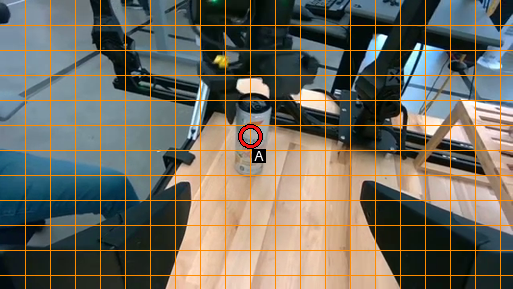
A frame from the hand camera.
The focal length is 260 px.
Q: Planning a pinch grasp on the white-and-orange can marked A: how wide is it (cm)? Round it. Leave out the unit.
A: 5
